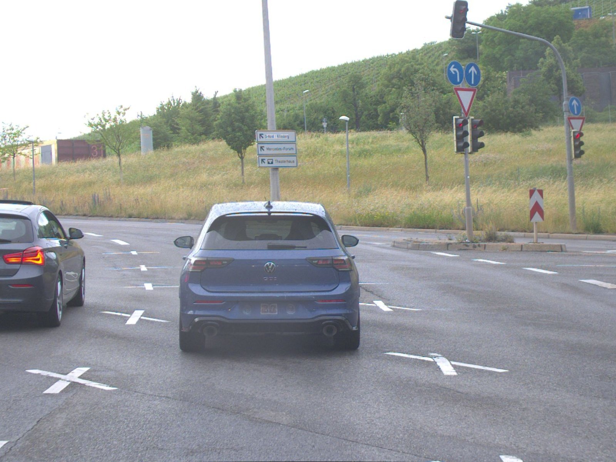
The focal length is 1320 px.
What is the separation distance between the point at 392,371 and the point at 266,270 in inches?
56.2

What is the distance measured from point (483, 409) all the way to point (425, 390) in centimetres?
113

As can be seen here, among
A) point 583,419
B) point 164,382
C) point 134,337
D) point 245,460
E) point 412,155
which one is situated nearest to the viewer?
point 245,460

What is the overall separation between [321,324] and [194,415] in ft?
8.32

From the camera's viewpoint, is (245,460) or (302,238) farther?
(302,238)

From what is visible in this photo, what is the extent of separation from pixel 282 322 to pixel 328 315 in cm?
43

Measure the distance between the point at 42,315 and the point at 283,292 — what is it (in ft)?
11.6

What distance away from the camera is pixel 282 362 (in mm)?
12240

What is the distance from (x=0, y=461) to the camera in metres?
7.90

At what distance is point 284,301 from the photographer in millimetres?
11772

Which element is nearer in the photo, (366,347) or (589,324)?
(366,347)

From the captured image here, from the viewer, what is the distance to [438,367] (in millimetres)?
11808

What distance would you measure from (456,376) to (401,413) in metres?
2.01

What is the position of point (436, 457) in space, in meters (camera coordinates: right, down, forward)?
(0.78, 1.36, 7.97)

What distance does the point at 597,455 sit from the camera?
319 inches

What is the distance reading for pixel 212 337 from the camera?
466 inches

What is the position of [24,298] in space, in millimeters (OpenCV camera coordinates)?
(-3009, 718, 14013)

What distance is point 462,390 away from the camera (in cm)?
1055

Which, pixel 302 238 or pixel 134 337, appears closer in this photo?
pixel 302 238

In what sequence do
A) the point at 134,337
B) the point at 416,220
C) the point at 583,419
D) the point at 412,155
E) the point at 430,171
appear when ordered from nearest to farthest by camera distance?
the point at 583,419
the point at 134,337
the point at 416,220
the point at 430,171
the point at 412,155

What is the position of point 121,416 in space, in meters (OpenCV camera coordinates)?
(-1.34, 1.33, 9.50)

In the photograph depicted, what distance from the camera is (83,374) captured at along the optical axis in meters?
11.7

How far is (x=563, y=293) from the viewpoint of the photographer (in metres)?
18.7
